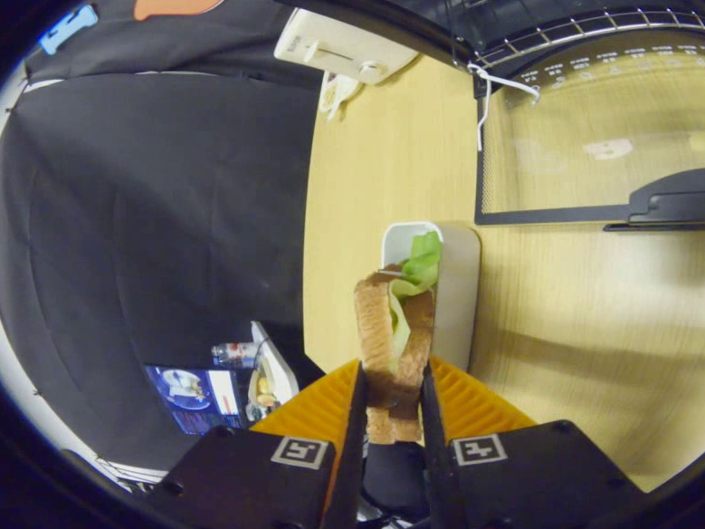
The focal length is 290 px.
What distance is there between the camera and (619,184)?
0.355 feet

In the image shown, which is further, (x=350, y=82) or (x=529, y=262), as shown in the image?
(x=350, y=82)

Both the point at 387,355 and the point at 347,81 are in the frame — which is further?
the point at 347,81

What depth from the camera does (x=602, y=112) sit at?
0.104 m

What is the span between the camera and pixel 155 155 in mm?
686

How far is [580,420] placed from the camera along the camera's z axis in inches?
4.71

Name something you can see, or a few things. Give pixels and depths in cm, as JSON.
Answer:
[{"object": "white tray", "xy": [461, 276], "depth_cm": 19.2}, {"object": "sandwich", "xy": [394, 340], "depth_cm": 12.1}]

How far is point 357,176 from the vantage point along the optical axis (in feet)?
1.211

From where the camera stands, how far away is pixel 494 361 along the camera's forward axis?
0.190 m

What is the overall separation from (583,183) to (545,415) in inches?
7.30

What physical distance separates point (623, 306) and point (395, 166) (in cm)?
26.7

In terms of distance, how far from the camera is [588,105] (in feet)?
0.365

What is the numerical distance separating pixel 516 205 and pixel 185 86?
0.990m

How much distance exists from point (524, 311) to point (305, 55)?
1.157 ft

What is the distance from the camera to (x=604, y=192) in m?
0.119

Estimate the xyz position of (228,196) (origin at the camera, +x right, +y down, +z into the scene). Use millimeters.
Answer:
(-400, -237, 840)

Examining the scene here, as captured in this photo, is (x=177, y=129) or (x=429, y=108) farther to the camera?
(x=177, y=129)

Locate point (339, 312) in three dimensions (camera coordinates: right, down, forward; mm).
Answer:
(-19, 78, 406)
